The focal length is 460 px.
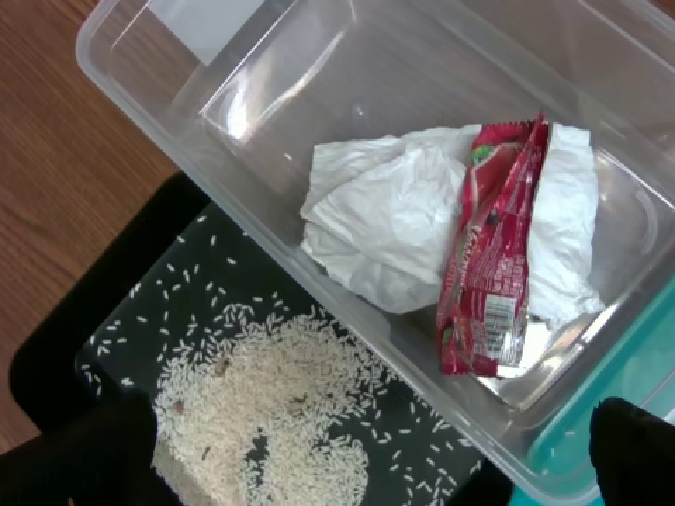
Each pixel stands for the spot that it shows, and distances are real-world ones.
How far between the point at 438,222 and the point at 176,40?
18.6 cm

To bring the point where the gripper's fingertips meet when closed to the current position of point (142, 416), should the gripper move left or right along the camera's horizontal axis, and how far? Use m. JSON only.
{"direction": "left", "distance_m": 0.046}

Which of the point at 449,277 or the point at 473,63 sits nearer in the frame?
the point at 449,277

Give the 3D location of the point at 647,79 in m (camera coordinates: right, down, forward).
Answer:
(0.149, -0.084, 0.206)

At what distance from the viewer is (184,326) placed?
0.319 metres

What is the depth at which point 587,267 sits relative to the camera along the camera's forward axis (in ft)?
0.816

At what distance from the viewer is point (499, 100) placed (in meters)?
0.287

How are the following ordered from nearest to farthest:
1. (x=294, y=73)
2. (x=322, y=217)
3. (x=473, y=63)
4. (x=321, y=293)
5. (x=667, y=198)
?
1. (x=321, y=293)
2. (x=322, y=217)
3. (x=667, y=198)
4. (x=473, y=63)
5. (x=294, y=73)

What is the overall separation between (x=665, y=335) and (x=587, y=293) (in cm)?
6.5

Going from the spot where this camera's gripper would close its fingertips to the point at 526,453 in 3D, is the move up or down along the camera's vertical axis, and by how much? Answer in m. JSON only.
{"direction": "down", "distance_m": 0.082}

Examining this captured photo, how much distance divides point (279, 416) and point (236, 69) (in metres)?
0.235

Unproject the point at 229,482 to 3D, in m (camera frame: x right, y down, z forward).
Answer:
(-0.070, 0.150, 0.303)

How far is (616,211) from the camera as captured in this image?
26.5 cm

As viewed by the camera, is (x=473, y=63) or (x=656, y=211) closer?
(x=656, y=211)

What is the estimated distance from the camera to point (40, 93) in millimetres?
363

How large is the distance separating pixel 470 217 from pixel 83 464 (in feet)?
0.632

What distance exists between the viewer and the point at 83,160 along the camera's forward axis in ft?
1.149

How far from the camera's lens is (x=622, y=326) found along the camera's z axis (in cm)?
25.3

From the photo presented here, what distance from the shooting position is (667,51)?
185 mm

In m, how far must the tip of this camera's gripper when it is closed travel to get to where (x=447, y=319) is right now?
0.119

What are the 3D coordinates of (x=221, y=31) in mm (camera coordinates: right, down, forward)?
(-72, -140, 293)

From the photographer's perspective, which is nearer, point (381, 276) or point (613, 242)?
point (381, 276)

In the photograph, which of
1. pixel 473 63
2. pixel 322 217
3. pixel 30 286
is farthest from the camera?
pixel 30 286

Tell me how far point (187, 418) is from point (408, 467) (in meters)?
0.149

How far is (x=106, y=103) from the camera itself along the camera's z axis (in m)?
0.351

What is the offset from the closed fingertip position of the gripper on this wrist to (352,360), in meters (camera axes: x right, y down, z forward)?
(0.003, 0.035, 0.199)

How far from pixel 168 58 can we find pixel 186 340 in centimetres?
17.9
